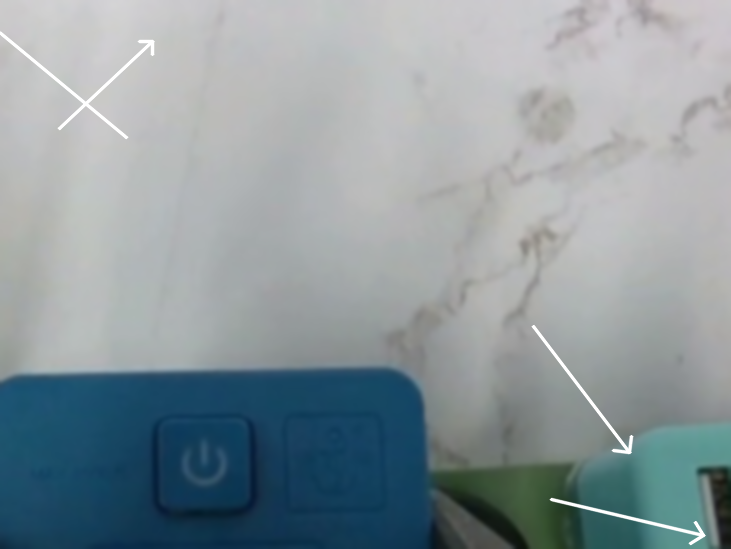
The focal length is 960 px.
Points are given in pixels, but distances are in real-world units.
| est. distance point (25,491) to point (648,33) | 7.3 inches |
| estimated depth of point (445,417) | 8.7 inches |
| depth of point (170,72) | 9.3 inches |
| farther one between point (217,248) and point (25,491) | point (217,248) |
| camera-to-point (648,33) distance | 9.5 inches |
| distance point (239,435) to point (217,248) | 4.4 inches |
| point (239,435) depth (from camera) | 4.7 inches |
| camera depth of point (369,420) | 5.0 inches |
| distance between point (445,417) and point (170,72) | 4.2 inches |
